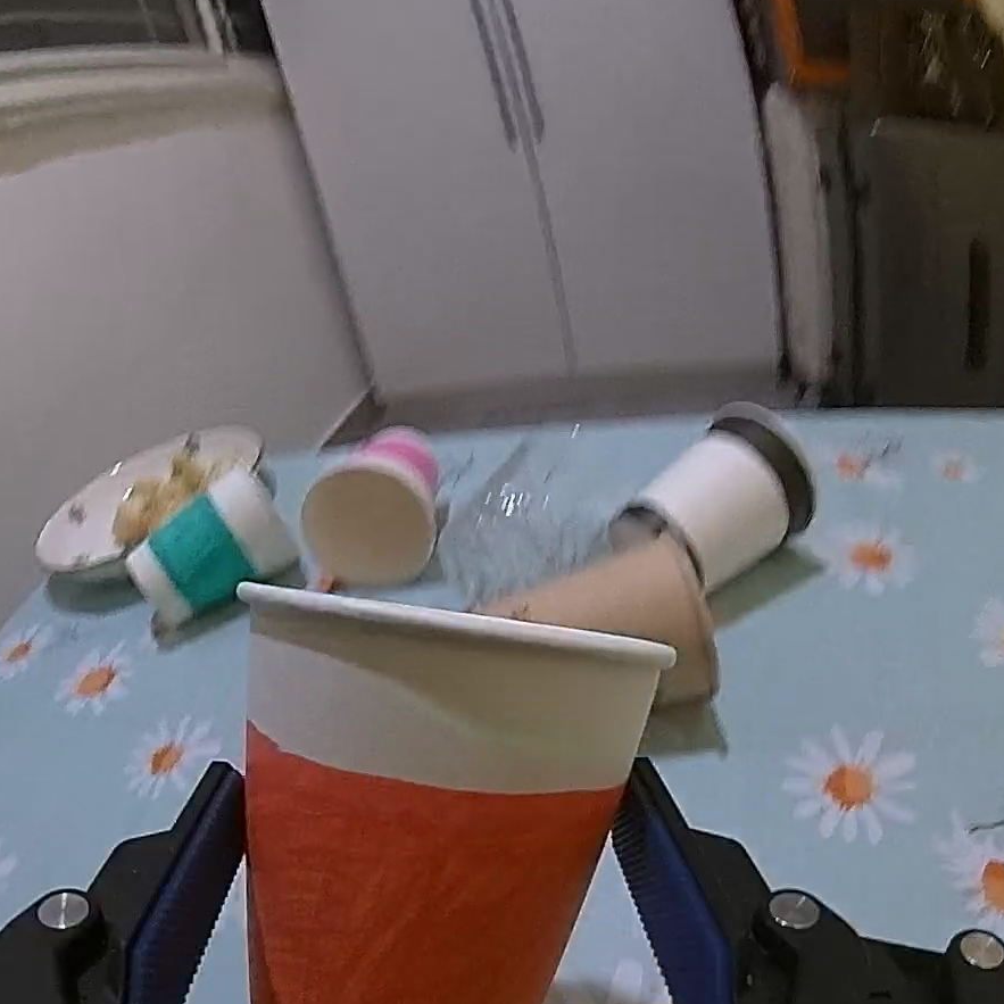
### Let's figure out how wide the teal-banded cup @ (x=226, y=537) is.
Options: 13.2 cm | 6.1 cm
6.1 cm

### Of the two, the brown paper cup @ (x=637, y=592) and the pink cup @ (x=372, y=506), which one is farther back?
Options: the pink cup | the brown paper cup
the pink cup

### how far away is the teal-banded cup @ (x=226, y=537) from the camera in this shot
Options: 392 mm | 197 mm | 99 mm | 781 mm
392 mm

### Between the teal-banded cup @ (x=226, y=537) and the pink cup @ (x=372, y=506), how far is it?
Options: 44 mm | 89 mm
89 mm

